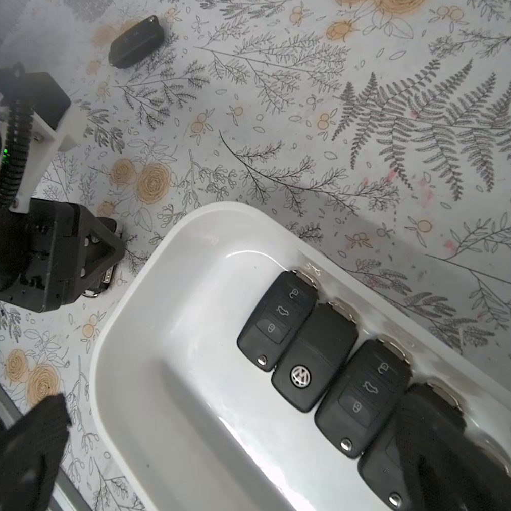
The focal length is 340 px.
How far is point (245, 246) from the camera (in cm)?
26.6
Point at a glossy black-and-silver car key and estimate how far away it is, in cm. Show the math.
Position in the image: (368, 388)
Opposite edges: (330, 441), (397, 350)
Size in the image = √((397 - 330)² + (441 - 350)²) = 113 px
True size ≈ 6.6 cm
Distance from the camera = focal length × true size / size in the image = 340 × 6.6 / 113 = 19.9 cm
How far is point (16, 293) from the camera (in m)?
0.223
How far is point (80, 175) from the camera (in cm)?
36.5
